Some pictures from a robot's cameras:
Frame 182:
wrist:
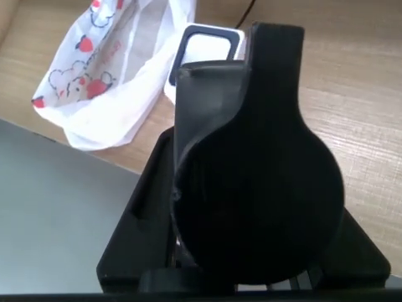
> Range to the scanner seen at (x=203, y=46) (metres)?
About 0.378 m
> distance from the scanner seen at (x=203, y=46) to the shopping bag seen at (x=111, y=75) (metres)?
About 0.211 m
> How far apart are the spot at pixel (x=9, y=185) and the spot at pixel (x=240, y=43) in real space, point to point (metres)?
About 1.669 m
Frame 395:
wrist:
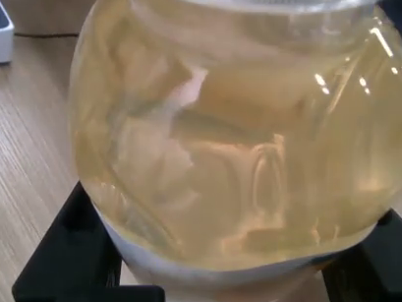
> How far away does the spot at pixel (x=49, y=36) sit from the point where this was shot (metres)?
About 0.523 m
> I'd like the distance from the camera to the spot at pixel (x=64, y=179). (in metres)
About 0.415 m
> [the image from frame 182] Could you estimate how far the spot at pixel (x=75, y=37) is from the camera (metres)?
About 0.474 m
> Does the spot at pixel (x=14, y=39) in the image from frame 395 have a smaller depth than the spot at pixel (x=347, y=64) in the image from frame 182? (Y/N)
N
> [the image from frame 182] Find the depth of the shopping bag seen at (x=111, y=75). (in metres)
About 0.506 m
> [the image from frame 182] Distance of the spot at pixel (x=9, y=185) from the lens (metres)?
About 1.532 m
